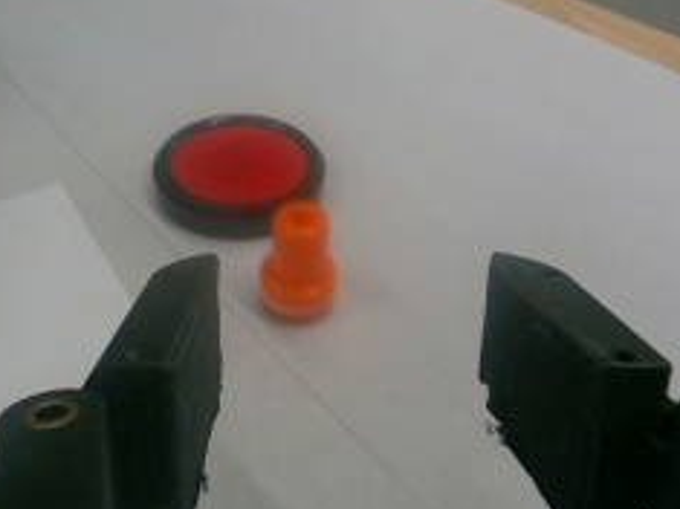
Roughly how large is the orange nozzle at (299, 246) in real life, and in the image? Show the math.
Real span ≈ 3.8 cm
Endpoints: (299, 203), (299, 319)
Span in the image = 319 - 203 = 116 px
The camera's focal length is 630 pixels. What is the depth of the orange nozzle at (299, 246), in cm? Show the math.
Distance from the camera = focal length × real span / span in the image = 630 × 3.8 / 116 = 20.6 cm
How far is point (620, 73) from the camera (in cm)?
34.6
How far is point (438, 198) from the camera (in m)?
0.262
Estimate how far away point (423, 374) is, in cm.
19.9
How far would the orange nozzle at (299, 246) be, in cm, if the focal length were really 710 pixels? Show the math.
Distance from the camera = focal length × real span / span in the image = 710 × 3.8 / 116 = 23.3 cm
